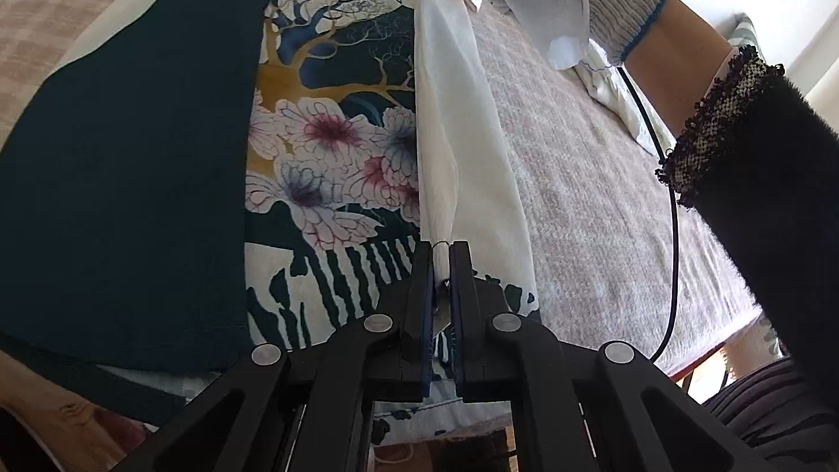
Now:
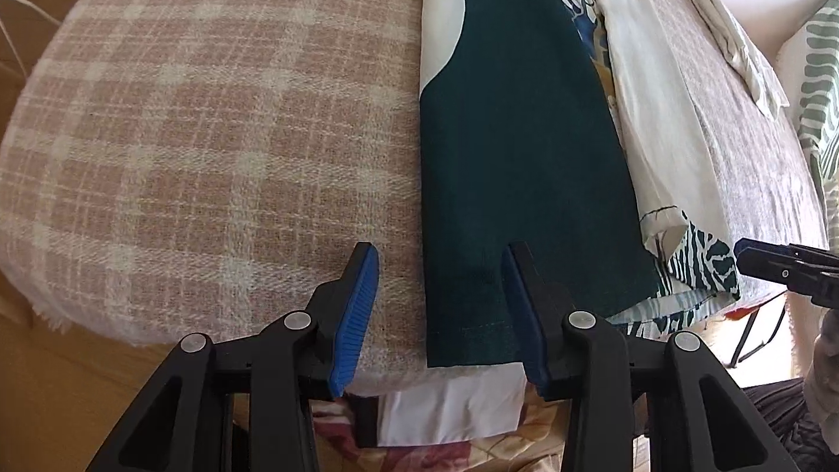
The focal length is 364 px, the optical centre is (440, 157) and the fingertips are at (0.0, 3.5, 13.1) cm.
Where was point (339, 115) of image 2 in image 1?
out of view
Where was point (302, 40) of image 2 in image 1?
[10, 52]
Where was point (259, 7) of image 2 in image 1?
[6, 29]
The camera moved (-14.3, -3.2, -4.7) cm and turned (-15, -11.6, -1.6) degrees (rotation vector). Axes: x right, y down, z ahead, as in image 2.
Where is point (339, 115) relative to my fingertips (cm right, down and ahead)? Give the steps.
Same point in image 1: out of view, so can't triangulate
Estimated depth: about 13.6 cm
Right of the camera = (x - centre x) * depth / focal length = (339 - 440) * 13.6 / 364 = -3.8 cm
Down from the camera = (y - centre y) * depth / focal length = (115 - 157) * 13.6 / 364 = -1.6 cm
From the fingertips = (right, down, depth) - fingertips = (-3.8, -1.6, 13.6) - (0.0, 3.5, 13.1) = (-3.8, -5.1, 0.5) cm
Would the fingertips close on that exact spot? no
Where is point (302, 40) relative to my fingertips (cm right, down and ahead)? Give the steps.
Same point in image 1: (10, 52)
Lens distortion: too large to triangulate
Estimated depth: about 14.5 cm
Right of the camera: about -6.0 cm
Down from the camera: about -5.1 cm
From the fingertips = (right, down, depth) - fingertips = (-6.0, -5.1, 14.5) - (0.0, 3.5, 13.1) = (-6.0, -8.6, 1.4) cm
Would the fingertips close on that exact spot? no
